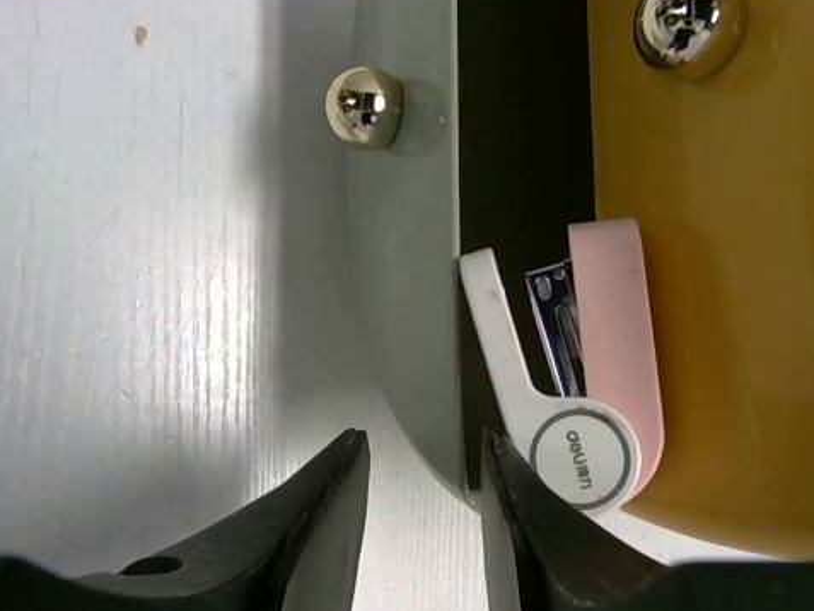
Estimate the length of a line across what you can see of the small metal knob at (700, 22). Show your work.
Real span ≈ 2.2 cm
Edge pixels: (640, 3), (741, 35)
Span in pixels = √((741 - 640)² + (35 - 3)²) = 106 px
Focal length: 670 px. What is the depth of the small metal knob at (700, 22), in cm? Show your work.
Depth = focal length · real span / span in pixels = 670 · 2.2 / 106 = 13.9 cm
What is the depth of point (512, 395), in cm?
14.3
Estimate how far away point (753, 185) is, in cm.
13.3
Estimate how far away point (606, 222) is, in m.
0.154
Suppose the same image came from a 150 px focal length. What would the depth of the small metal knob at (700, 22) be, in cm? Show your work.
Depth = focal length · real span / span in pixels = 150 · 2.2 / 106 = 3.1 cm
